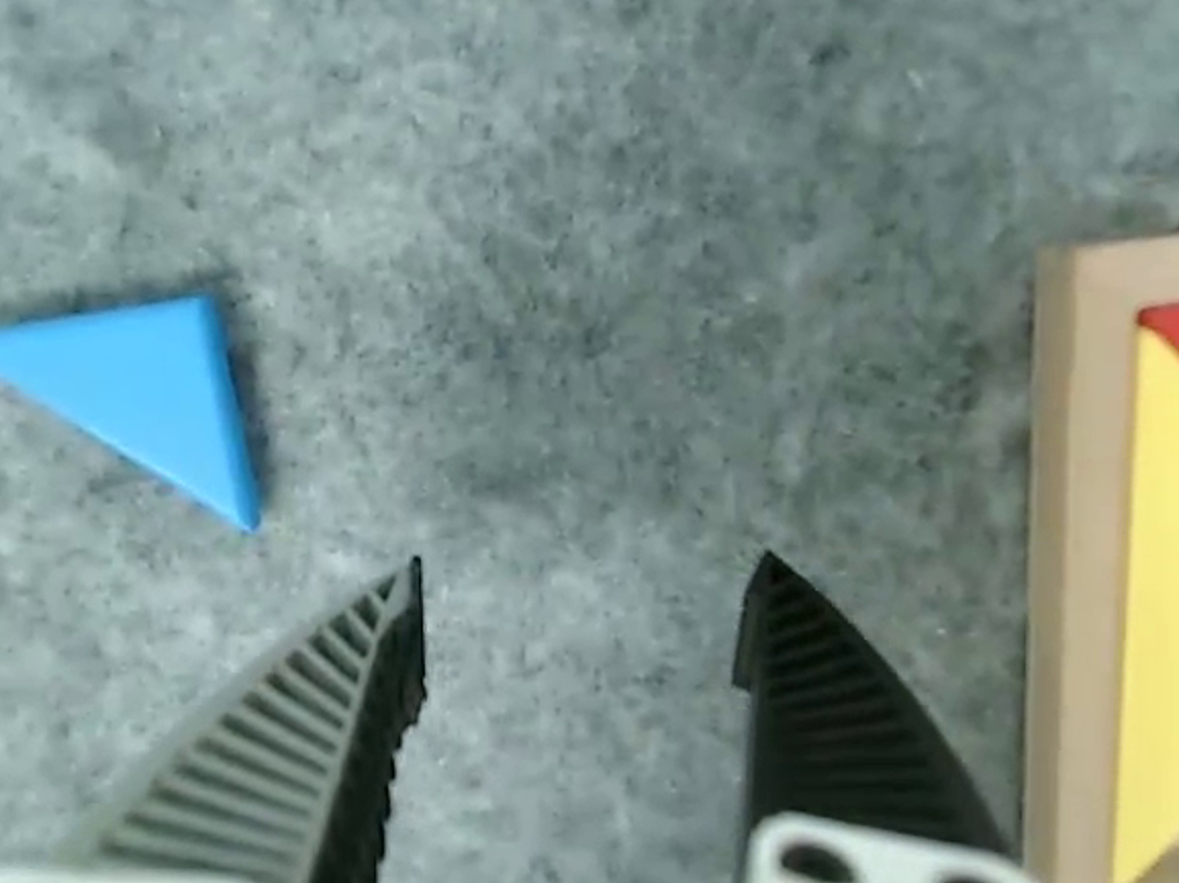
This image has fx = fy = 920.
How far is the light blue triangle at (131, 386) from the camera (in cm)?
12.7
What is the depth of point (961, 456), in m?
0.137
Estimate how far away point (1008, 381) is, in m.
0.134
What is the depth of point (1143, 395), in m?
0.130
